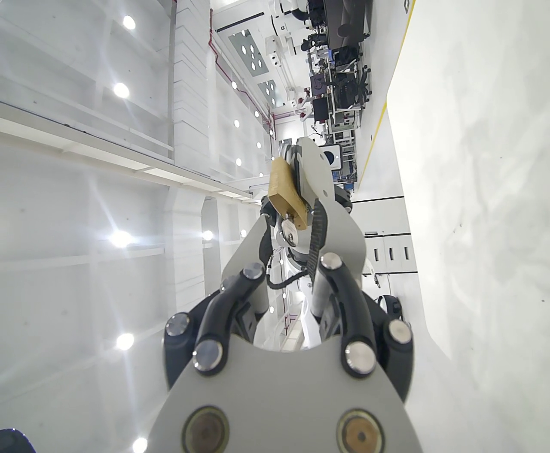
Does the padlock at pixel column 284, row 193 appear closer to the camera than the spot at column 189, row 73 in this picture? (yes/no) Yes
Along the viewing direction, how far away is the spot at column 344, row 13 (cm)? 270.2 cm
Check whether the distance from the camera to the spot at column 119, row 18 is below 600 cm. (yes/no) Yes
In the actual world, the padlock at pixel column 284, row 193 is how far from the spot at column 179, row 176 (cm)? 362.2 cm
